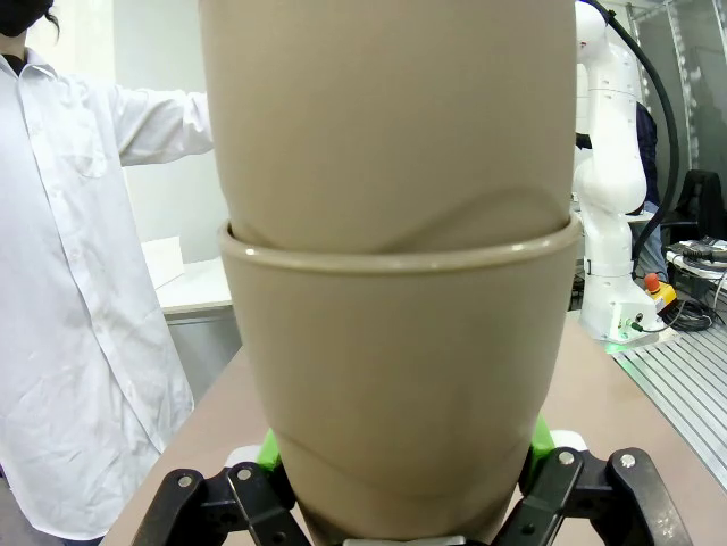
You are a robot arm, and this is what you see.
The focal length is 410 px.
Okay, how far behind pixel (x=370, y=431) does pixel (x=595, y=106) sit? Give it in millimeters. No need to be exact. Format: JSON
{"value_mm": 619}
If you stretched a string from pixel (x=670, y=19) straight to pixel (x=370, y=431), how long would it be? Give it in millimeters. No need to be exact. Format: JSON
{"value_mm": 4355}
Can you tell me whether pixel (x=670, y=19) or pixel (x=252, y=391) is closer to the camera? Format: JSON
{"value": "pixel (x=252, y=391)"}
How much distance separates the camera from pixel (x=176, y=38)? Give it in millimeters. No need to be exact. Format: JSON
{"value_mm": 2152}
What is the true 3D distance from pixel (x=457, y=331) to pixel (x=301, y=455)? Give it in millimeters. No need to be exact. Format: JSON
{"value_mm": 44}
